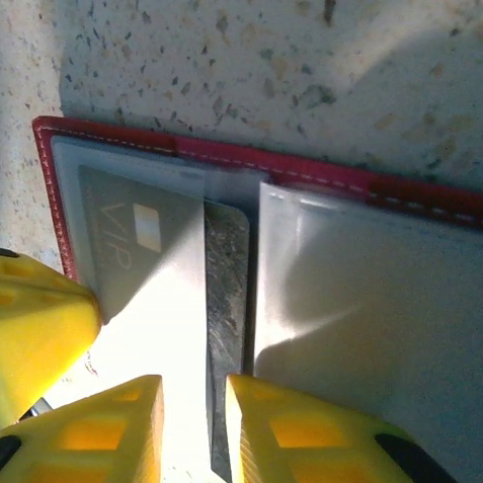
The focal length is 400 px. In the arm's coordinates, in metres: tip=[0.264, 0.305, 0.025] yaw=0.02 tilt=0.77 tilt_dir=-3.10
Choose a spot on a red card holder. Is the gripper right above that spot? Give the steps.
Red card holder: pixel (319, 174)
Spot straight below the gripper: (221, 372)
Error right in the picture ~ 0.017 m
Error up in the picture ~ 0.054 m
Picture right, in the arm's axes = (cos(yaw), sin(yaw)) = (cos(0.02), sin(0.02)) = (1.000, 0.020)
Picture up, in the arm's axes = (-sin(yaw), cos(yaw)) = (-0.020, 1.000)
Move = error right * picture right + error up * picture up = 0.017 * (1.000, 0.020) + 0.054 * (-0.020, 1.000) = (0.016, 0.054) m
Target = tip + move = (0.264, 0.305) + (0.016, 0.054) = (0.280, 0.359) m
Length of the move = sqrt(0.016**2 + 0.054**2) = 0.056 m
Lined up (within 0.02 m)? 0.056 >= 0.02, so no
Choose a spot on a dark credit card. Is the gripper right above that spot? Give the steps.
Dark credit card: pixel (226, 304)
Spot straight below the gripper: (221, 372)
Error right in the picture ~ 0.000 m
Error up in the picture ~ 0.022 m
Picture right, in the arm's axes = (cos(yaw), sin(yaw)) = (cos(0.02), sin(0.02)) = (1.000, 0.020)
Picture up, in the arm's axes = (-sin(yaw), cos(yaw)) = (-0.020, 1.000)
Move = error right * picture right + error up * picture up = 0.000 * (1.000, 0.020) + 0.022 * (-0.020, 1.000) = (0.000, 0.022) m
Target = tip + move = (0.264, 0.305) + (0.000, 0.022) = (0.264, 0.327) m
Length of the move = sqrt(0.000**2 + 0.022**2) = 0.022 m
Lined up (within 0.02 m)? 0.022 >= 0.02, so no
